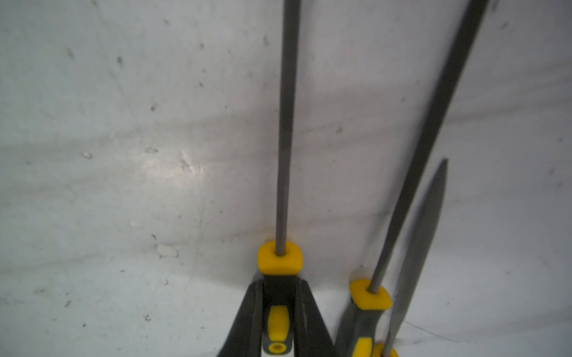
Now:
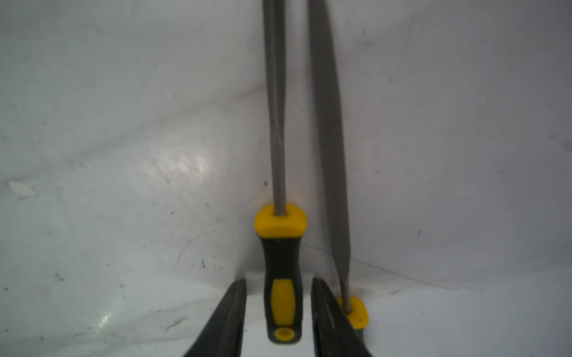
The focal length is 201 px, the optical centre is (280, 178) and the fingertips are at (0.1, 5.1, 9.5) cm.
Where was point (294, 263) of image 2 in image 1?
[375, 326]
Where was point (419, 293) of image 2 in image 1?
[434, 343]
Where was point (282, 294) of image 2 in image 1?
[363, 349]
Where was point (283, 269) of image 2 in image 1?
[367, 330]
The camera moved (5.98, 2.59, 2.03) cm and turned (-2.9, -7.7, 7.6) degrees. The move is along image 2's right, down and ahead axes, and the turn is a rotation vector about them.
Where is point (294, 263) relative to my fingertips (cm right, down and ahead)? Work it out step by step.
Same point in image 1: (375, 326)
Lens distortion: small
Corrected for the turn = (375, 326) rotated by (2.9, 7.7, -7.6) degrees = (426, 306)
Disparity in x = 426 - 294 = 132 px
Pixels from centre = 426 - 280 = 146 px
Depth = (focal length · move right - pixels from centre · move ahead) / disparity = (201 · 5.98 - 146 · 2.03) / 132 = (1201.98 - 296.38) / 132 = 905.6 / 132 = 6.9 cm
Right of the camera ≈ 0.5 cm
Down from the camera ≈ 2.7 cm
From the fingertips = (right, down, depth) - fingertips = (0.5, 2.7, 6.9) - (0.1, 5.1, 9.5) = (0.4, -2.4, -2.6) cm
Would closing now pinch that exact spot? no
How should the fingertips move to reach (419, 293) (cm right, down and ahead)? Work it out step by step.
Same point in image 1: (434, 343)
Lens distortion: small
Corrected for the turn = (434, 343) rotated by (2.9, 7.7, -7.6) degrees = (497, 321)
Disparity in x = 497 - 419 = 78 px
Pixels from centre = 497 - 280 = 217 px
Depth = (focal length · move right - pixels from centre · move ahead) / disparity = (201 · 5.98 - 217 · 2.03) / 78 = (1201.98 - 440.51) / 78 = 761.47 / 78 = 9.8 cm
Right of the camera ≈ 6.8 cm
Down from the camera ≈ 5.2 cm
From the fingertips = (right, down, depth) - fingertips = (6.8, 5.2, 9.8) - (0.1, 5.1, 9.5) = (6.7, 0.1, 0.3) cm
Would closing now pinch that exact spot? no
